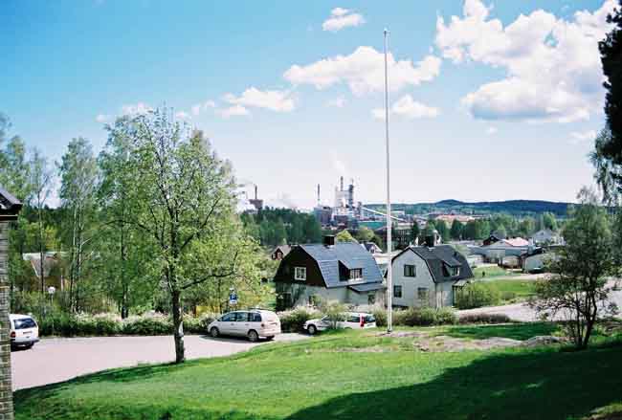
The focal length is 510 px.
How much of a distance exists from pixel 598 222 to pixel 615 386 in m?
25.3

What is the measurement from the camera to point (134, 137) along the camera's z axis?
60.7 feet

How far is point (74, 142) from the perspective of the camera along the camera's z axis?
1372 inches

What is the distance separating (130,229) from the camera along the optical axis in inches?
722

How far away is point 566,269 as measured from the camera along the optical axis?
1370cm

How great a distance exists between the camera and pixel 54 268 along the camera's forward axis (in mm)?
41156

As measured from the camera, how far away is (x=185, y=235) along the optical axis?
59.7 ft

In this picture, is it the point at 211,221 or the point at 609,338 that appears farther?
the point at 211,221

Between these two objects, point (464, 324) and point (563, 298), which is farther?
point (464, 324)

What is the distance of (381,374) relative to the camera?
13.2 m

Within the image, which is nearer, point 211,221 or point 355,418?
point 355,418

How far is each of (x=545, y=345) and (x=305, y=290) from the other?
31.8m

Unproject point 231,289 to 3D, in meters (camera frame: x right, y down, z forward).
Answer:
(-3.03, 3.01, 19.25)

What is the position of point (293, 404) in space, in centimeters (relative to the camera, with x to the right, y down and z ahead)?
(-38, 416, 1087)

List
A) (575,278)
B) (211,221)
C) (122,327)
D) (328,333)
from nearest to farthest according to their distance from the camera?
1. (575,278)
2. (211,221)
3. (328,333)
4. (122,327)

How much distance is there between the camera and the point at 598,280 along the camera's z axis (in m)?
13.6

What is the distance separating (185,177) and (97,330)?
15788 mm

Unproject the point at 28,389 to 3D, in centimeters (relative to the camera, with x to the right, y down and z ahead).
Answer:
(-915, 582, 1642)

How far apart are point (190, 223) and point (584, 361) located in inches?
509

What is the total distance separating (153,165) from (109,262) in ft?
14.8

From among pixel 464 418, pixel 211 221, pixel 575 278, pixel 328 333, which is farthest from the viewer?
pixel 328 333

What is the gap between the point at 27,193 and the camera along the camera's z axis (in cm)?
3356

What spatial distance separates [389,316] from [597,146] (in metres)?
17.5
